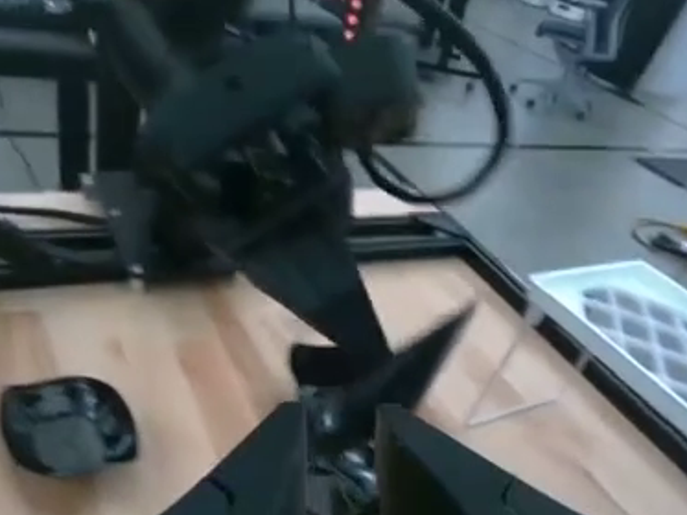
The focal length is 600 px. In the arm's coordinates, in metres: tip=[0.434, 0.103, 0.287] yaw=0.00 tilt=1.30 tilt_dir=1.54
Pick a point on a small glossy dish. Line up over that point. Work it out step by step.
Small glossy dish: at (337, 486)
Where the gripper would land: below the picture
Gap right in the picture ≈ 0.049 m
Gap up in the picture ≈ 0.188 m
Picture right, in the arm's axes = (cos(yaw), sin(yaw)) = (cos(0.00), sin(0.00)) = (1.000, 0.000)
Picture up, in the arm's axes = (-sin(yaw), cos(yaw)) = (0.000, 1.000)
Move = gap right * picture right + gap up * picture up = 0.049 * (1.000, 0.000) + 0.188 * (0.000, 1.000) = (0.049, 0.188) m
New position = tip + move = (0.434, 0.103) + (0.049, 0.188) = (0.483, 0.291) m
Length of the move = sqrt(0.049^2 + 0.188^2) = 0.194 m
Lined up before moving (within 0.02 m)? 0.194 >= 0.02, so no
